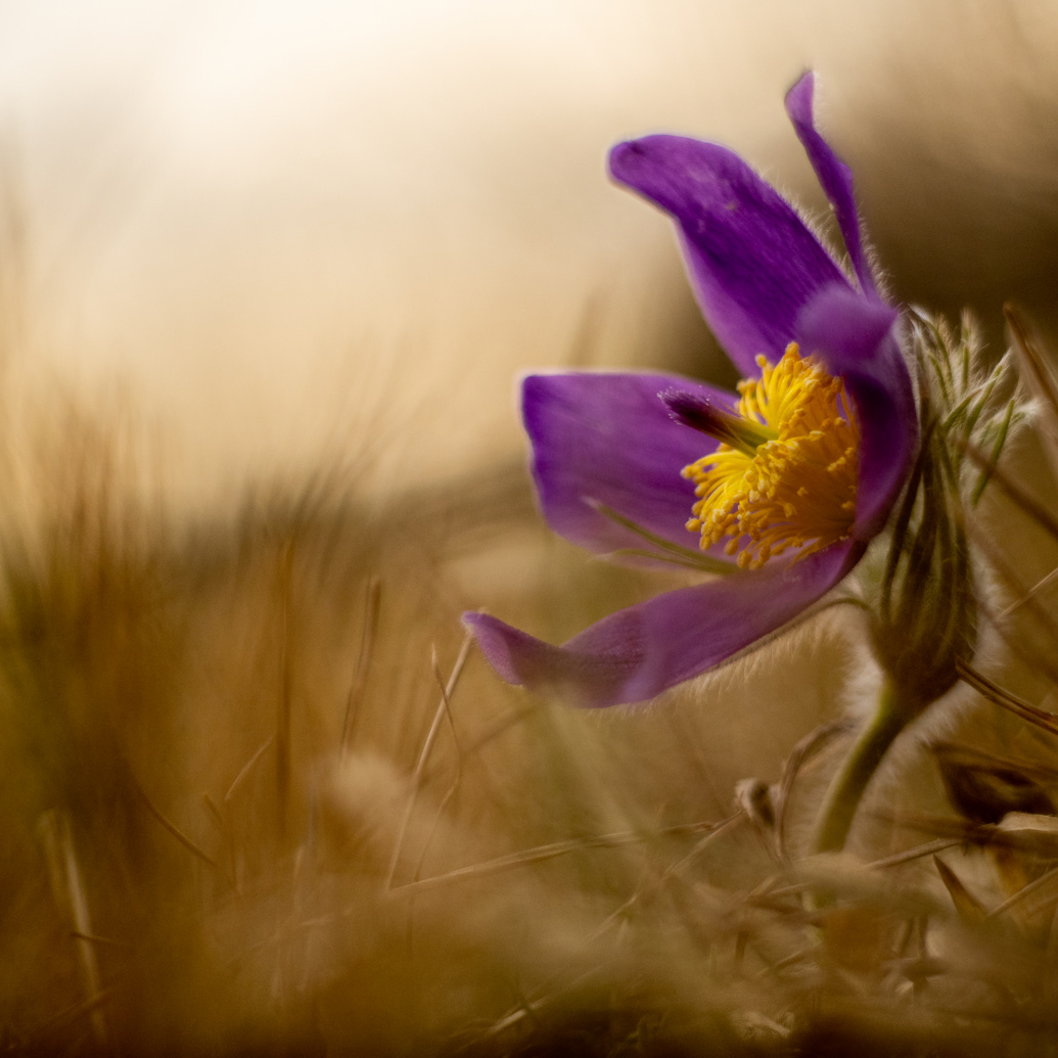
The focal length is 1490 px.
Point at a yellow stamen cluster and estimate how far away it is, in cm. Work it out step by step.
Location: (781, 466)
Endpoints: (742, 566), (822, 369)
Size in pixels = √((822 - 742)² + (566 - 369)²) = 213 px
Physical size ≈ 2.1 cm
Distance from the camera = focal length · physical size / size in pixels = 1490 · 2.1 / 213 = 14.7 cm
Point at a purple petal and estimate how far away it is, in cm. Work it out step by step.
Location: (663, 632)
Endpoints: (504, 679), (861, 555)
Size in pixels = √((861 - 504)² + (679 - 555)²) = 378 px
Physical size ≈ 3.5 cm
Distance from the camera = focal length · physical size / size in pixels = 1490 · 3.5 / 378 = 13.8 cm
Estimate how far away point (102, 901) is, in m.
0.117
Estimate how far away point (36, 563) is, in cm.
13.6
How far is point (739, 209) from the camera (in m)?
0.151
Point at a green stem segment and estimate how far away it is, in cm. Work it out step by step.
Location: (858, 774)
Endpoints: (818, 853), (894, 702)
Size in pixels = √((894 - 818)² + (853 - 702)²) = 169 px
Physical size ≈ 1.5 cm
Distance from the camera = focal length · physical size / size in pixels = 1490 · 1.5 / 169 = 13.2 cm
